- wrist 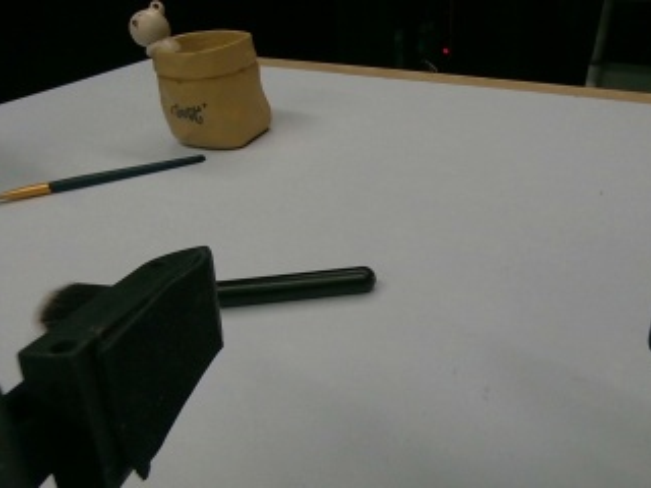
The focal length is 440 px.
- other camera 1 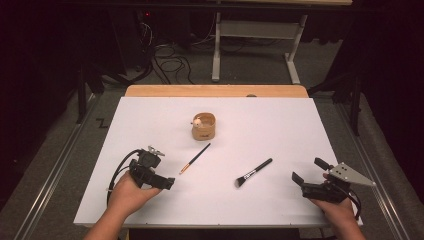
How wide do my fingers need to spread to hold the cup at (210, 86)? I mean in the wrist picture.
Around 8.0cm
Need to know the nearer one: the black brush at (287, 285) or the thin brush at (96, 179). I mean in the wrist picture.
The black brush
